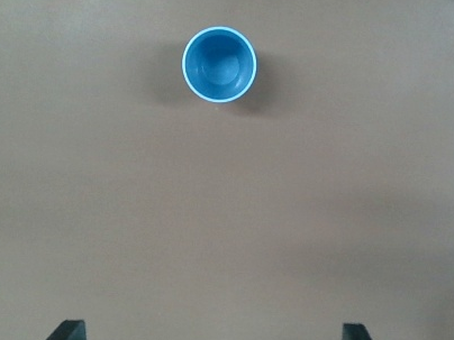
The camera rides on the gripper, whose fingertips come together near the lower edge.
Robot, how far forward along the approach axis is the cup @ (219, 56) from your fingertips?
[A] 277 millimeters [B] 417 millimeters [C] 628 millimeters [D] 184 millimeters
[B] 417 millimeters

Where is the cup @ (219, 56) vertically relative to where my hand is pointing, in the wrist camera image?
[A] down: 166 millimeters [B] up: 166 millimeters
[B] up: 166 millimeters

